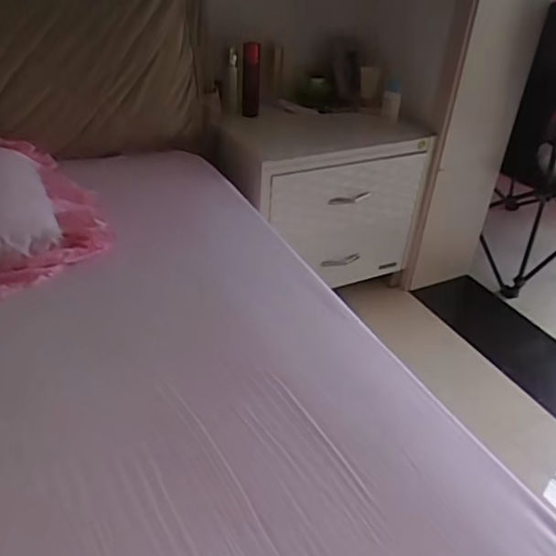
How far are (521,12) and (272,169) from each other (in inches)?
28.41

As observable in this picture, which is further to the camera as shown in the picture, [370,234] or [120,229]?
[370,234]

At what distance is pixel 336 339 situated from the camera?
2.534ft

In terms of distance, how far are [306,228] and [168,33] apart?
1.814 feet

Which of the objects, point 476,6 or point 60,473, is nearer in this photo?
point 60,473

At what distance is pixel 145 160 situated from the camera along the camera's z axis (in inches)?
47.47

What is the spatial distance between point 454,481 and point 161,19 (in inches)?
38.70

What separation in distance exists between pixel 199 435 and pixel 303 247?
85.6 centimetres

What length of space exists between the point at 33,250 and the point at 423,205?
113.8 cm

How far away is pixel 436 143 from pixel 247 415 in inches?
41.73

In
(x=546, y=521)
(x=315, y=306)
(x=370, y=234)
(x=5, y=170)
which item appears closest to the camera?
(x=546, y=521)

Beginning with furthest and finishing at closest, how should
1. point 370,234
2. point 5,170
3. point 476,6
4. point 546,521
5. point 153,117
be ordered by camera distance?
point 370,234, point 153,117, point 476,6, point 5,170, point 546,521

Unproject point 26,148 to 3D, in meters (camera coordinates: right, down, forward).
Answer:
(-0.525, -0.270, 1.122)

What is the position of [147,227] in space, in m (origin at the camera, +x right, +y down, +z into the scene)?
(-0.239, -0.093, 0.987)

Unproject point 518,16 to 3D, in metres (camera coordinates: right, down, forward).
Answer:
(0.578, -0.626, 1.292)

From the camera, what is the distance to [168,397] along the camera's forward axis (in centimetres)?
66.5

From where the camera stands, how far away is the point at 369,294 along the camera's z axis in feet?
5.324

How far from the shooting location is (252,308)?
777mm

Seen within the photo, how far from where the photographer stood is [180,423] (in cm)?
63.9

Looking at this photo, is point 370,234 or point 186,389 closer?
point 186,389

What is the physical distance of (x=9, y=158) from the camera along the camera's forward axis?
3.362 ft

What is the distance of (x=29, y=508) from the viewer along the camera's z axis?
0.547 metres

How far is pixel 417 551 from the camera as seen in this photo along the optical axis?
52.4cm
